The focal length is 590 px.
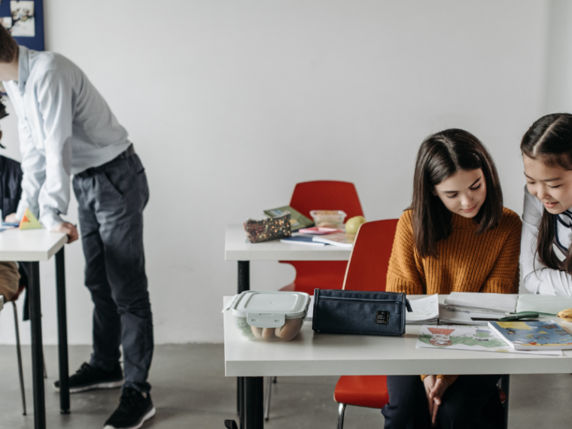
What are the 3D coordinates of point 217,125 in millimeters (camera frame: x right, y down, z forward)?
(-362, -475, 3139)

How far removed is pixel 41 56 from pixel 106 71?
2.85ft

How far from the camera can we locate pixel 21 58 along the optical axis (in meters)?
2.22

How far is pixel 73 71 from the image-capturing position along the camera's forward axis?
7.26 ft

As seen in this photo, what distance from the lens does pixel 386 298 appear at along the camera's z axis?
50.7 inches

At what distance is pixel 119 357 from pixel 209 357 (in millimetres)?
531

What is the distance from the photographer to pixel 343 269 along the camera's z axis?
2.70 meters

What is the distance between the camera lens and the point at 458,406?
144 centimetres

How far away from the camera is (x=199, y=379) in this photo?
2767 millimetres

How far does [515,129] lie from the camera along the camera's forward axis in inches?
126

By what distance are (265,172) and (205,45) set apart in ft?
2.40

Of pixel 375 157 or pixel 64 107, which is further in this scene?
pixel 375 157

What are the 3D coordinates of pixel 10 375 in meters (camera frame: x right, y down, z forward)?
(-1.30, 0.76, 2.81)

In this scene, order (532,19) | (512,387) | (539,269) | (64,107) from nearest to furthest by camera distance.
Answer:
(539,269) → (64,107) → (512,387) → (532,19)

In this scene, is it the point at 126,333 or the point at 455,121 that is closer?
the point at 126,333

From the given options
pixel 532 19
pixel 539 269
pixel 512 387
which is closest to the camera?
pixel 539 269

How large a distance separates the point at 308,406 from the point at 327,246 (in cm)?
75

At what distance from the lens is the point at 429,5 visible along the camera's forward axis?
3080mm

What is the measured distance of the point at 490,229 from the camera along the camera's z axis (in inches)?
67.1

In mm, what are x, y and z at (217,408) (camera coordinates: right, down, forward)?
(-283, 808, 2457)

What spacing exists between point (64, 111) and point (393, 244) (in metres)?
1.28

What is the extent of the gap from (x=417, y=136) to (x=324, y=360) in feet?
7.46

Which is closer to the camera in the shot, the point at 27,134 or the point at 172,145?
the point at 27,134
